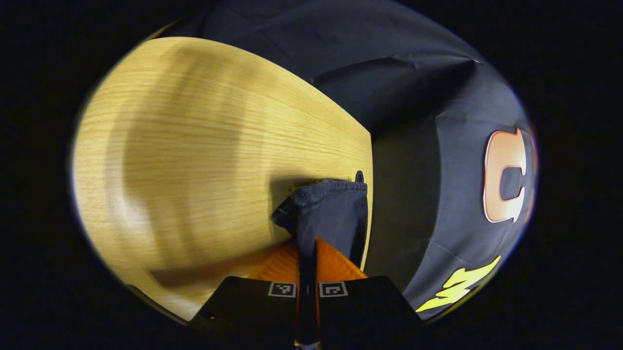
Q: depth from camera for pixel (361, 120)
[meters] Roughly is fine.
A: I'd say 0.39 meters.
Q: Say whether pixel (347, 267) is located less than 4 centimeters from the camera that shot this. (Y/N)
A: N
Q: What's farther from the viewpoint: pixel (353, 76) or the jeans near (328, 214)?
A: That would be pixel (353, 76).
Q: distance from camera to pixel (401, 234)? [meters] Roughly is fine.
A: That's 0.31 meters.
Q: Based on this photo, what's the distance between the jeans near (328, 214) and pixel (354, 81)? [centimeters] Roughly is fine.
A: The distance is about 42 centimeters.
